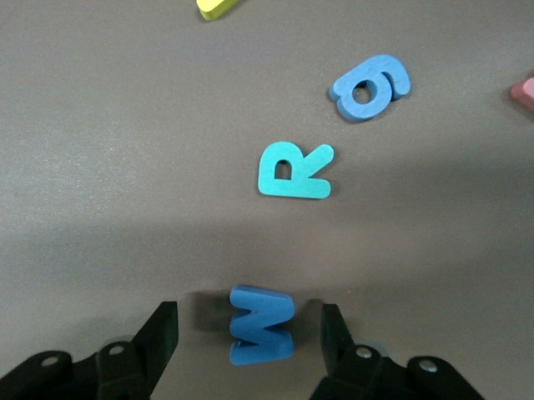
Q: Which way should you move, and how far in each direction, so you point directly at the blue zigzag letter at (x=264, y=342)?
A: Right by 0.8 centimetres, down by 0.3 centimetres
